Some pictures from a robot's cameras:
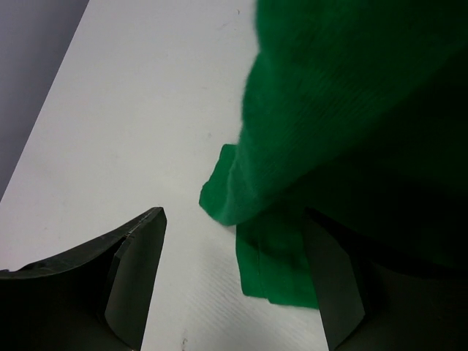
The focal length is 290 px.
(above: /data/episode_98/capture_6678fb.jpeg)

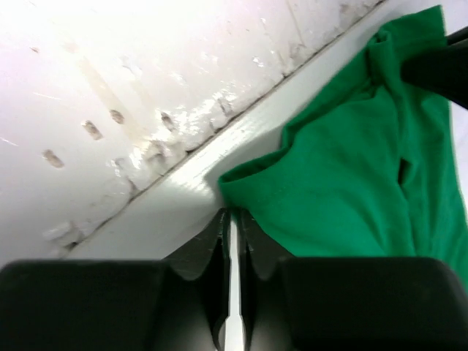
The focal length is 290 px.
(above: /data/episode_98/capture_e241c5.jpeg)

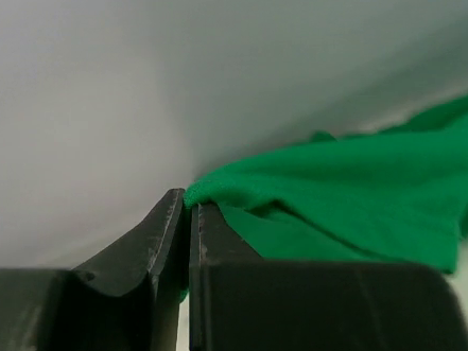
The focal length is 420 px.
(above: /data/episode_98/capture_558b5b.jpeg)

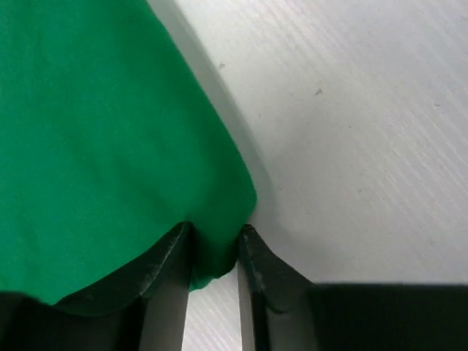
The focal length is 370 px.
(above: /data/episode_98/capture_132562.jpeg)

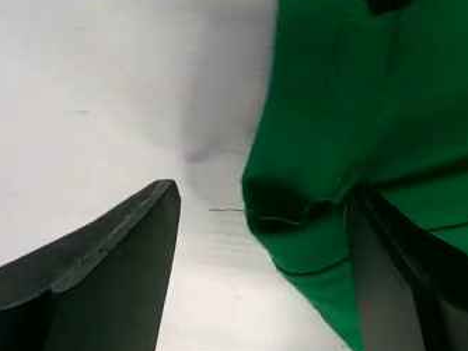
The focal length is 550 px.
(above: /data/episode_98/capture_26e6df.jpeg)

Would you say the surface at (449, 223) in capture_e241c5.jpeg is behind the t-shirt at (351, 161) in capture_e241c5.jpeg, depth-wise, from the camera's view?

Yes

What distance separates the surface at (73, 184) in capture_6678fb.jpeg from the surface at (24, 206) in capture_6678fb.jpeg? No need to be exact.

distance from the surface at (73, 184) in capture_6678fb.jpeg to the surface at (24, 206) in capture_6678fb.jpeg is roughly 88 mm

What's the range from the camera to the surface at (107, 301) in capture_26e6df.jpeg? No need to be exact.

From where the picture was taken, the surface at (107, 301) in capture_26e6df.jpeg is about 99 mm away.

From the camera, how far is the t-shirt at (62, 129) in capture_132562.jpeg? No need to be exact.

The photo places the t-shirt at (62, 129) in capture_132562.jpeg at a depth of 170 mm.

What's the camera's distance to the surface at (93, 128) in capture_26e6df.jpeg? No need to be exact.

Looking through the camera, the surface at (93, 128) in capture_26e6df.jpeg is about 161 mm away.

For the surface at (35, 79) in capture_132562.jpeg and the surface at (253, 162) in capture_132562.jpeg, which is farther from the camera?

Comparing the surface at (253, 162) in capture_132562.jpeg and the surface at (35, 79) in capture_132562.jpeg, the more distant object is the surface at (35, 79) in capture_132562.jpeg.

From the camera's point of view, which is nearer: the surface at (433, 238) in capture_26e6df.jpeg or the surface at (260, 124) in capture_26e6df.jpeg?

Of the surface at (433, 238) in capture_26e6df.jpeg and the surface at (260, 124) in capture_26e6df.jpeg, the lower depth value goes to the surface at (433, 238) in capture_26e6df.jpeg.

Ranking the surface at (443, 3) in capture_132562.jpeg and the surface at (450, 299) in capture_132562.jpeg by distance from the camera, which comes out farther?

For the surface at (443, 3) in capture_132562.jpeg versus the surface at (450, 299) in capture_132562.jpeg, the deeper object is the surface at (443, 3) in capture_132562.jpeg.

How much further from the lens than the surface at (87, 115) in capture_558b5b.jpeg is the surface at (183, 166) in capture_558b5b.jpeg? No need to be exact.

The extra depth of the surface at (183, 166) in capture_558b5b.jpeg over the surface at (87, 115) in capture_558b5b.jpeg is 93 mm.

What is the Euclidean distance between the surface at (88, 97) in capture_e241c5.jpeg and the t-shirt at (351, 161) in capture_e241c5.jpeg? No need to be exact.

Measured point to point, the surface at (88, 97) in capture_e241c5.jpeg and the t-shirt at (351, 161) in capture_e241c5.jpeg are 151 mm apart.

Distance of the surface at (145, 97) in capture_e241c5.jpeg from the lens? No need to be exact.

From the look of it, the surface at (145, 97) in capture_e241c5.jpeg is 117 mm from the camera.

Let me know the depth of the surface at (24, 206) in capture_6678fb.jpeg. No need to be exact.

Looking through the camera, the surface at (24, 206) in capture_6678fb.jpeg is about 340 mm away.

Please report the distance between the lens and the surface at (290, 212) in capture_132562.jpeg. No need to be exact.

The range from the camera to the surface at (290, 212) in capture_132562.jpeg is 141 mm.

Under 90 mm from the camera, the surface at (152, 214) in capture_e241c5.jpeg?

No

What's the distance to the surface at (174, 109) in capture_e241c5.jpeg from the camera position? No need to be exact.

In camera coordinates, the surface at (174, 109) in capture_e241c5.jpeg has a depth of 124 mm.

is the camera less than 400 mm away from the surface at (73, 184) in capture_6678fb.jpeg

Yes

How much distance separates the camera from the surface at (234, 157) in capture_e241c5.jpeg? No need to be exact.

The distance between the lens and the surface at (234, 157) in capture_e241c5.jpeg is 144 mm.

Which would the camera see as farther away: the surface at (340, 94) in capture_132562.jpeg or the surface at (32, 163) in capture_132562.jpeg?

Comparing how far the surface at (340, 94) in capture_132562.jpeg and the surface at (32, 163) in capture_132562.jpeg are from the camera, the farther is the surface at (32, 163) in capture_132562.jpeg.

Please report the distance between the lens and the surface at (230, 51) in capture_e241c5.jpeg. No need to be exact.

The camera depth at the surface at (230, 51) in capture_e241c5.jpeg is 133 mm.

